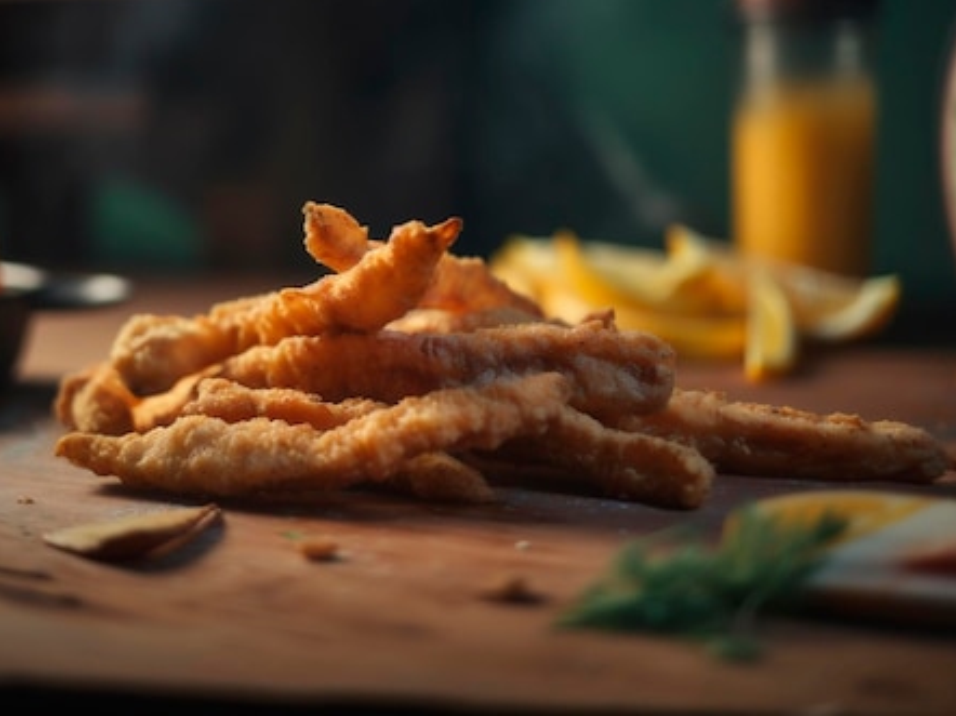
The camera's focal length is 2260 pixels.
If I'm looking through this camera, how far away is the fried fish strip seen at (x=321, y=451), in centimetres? The camera is 52.2 cm from the fried fish strip seen at (x=321, y=451).
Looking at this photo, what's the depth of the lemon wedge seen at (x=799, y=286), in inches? Around 31.2 in.
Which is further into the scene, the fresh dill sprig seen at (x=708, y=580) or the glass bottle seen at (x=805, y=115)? I think the glass bottle.
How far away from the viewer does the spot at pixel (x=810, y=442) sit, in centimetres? It's about 55.2 cm away.
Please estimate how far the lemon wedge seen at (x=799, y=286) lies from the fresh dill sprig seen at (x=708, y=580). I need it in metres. It comes to 0.351 m.
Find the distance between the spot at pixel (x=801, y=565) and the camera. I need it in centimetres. Around 45.4 cm.
